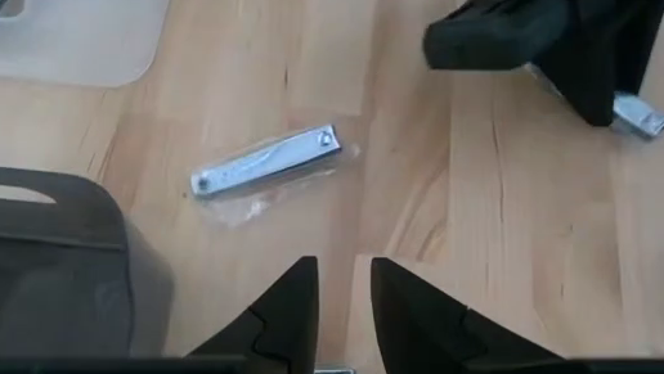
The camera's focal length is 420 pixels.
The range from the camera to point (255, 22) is 259 millimetres.
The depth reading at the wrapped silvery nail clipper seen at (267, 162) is 218 millimetres.
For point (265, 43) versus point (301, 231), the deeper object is point (265, 43).
